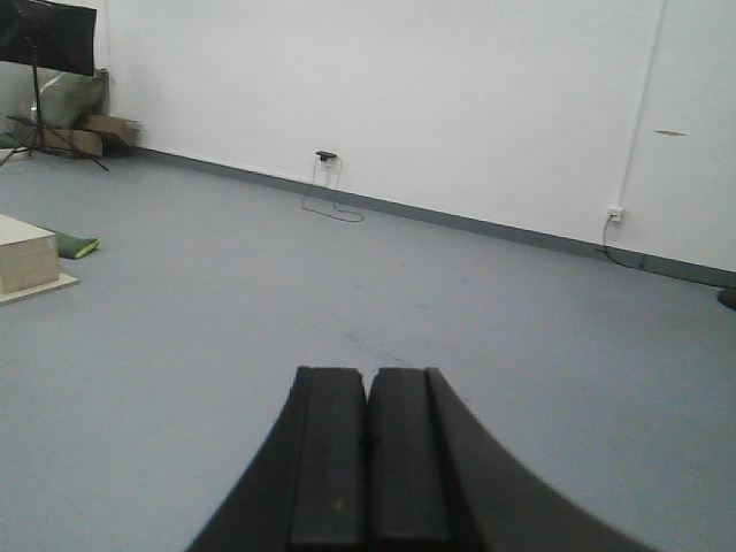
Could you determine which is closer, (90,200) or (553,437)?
(553,437)

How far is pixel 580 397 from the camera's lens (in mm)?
1947

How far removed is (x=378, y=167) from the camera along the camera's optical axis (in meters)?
4.081

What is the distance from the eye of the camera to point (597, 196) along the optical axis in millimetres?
3455

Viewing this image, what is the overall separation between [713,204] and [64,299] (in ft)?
10.791

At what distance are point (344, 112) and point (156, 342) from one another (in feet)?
8.319

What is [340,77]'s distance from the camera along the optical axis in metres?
4.029

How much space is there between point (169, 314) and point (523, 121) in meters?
2.427

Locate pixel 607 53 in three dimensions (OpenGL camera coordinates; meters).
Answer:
(1.373, 1.159, -3.248)

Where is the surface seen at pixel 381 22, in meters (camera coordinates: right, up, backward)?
(0.106, 1.560, -3.788)

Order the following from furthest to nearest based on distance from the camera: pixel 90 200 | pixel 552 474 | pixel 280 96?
pixel 280 96 → pixel 90 200 → pixel 552 474

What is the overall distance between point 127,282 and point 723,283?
3.156 metres

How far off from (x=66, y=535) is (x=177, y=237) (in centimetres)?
211.4

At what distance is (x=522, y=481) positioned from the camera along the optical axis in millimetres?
95

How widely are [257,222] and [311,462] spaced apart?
3555mm

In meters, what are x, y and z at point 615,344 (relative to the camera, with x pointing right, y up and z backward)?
(1.038, -0.360, -2.375)

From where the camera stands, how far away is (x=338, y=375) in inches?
5.33

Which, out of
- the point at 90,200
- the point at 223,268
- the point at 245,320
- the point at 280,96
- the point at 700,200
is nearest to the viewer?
the point at 245,320

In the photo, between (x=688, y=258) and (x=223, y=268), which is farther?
(x=688, y=258)

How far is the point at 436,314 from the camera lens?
249.3 centimetres

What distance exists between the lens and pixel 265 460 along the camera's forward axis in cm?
10.3

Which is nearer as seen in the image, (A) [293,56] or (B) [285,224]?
(B) [285,224]

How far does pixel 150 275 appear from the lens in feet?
8.546
